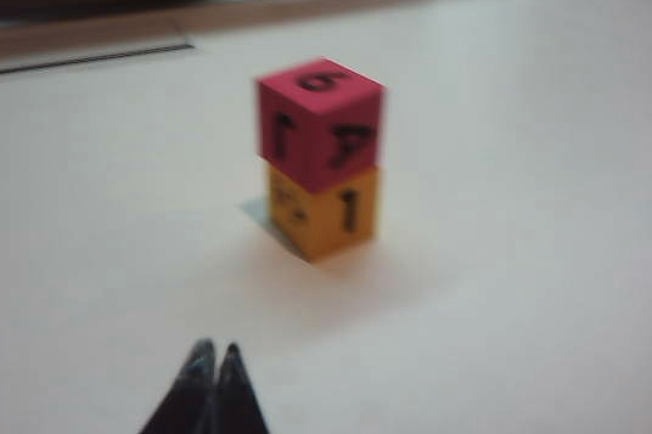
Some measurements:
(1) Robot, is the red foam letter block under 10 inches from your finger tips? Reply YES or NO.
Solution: YES
